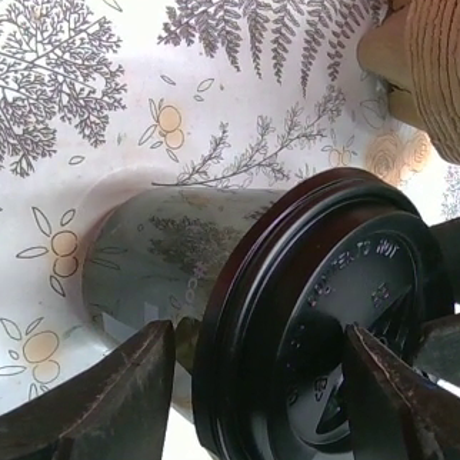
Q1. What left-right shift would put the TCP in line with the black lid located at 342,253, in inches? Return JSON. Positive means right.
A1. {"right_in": 0.8}

